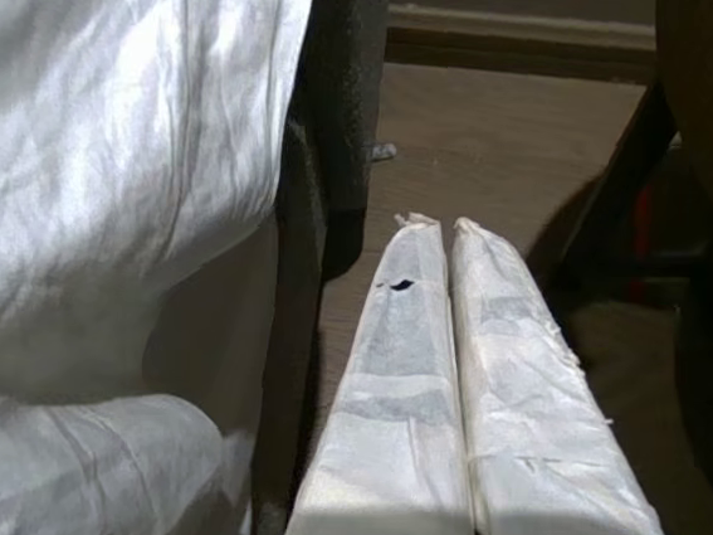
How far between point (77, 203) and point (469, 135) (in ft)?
2.701

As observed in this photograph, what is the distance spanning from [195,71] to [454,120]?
2.584 ft

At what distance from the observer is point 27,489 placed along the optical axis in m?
0.171

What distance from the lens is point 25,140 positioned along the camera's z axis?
6.84 inches

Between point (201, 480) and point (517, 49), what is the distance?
0.836m

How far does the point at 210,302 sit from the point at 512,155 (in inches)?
27.82

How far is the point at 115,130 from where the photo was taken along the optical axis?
0.191m

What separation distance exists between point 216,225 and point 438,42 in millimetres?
806

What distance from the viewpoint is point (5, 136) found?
0.558 feet

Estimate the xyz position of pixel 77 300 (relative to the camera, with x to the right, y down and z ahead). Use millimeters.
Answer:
(-61, 7, 182)

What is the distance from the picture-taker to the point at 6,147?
0.557ft

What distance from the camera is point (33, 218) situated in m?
0.170

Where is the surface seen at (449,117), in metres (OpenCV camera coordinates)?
(0.111, -0.176, 0.977)

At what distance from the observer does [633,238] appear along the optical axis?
0.824m

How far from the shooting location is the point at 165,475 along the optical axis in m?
0.219

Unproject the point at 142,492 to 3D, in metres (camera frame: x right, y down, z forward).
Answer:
(-0.054, 0.058, 0.209)

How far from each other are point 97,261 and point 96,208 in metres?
0.012

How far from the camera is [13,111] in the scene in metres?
0.173
